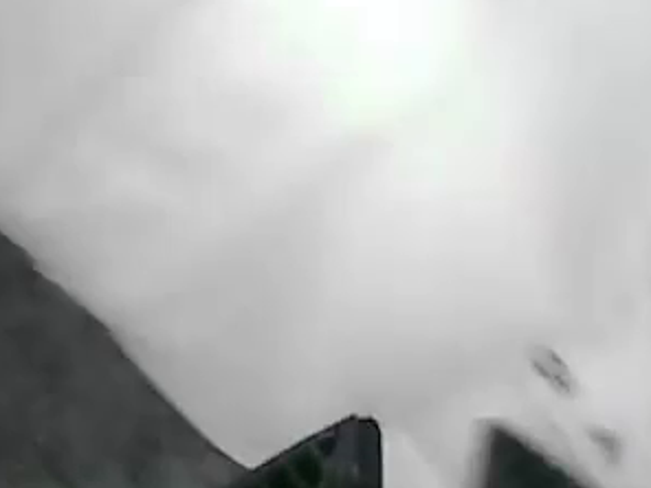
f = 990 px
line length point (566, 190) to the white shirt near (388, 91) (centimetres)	3.0
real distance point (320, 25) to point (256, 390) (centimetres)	5.5
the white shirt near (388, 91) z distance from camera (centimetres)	14.1
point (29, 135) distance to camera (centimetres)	14.4
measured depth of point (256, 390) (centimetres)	15.3
